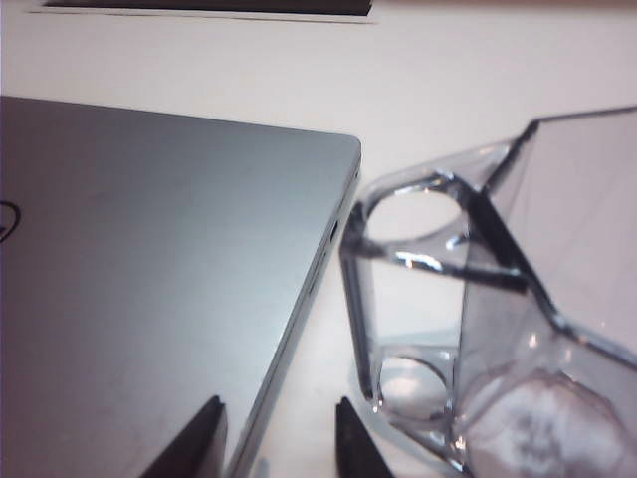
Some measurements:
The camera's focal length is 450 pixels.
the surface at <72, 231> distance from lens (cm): 20.9
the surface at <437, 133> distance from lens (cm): 28.5
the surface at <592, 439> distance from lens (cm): 15.0
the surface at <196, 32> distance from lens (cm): 42.4
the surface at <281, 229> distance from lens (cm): 20.2
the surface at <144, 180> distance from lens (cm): 23.3
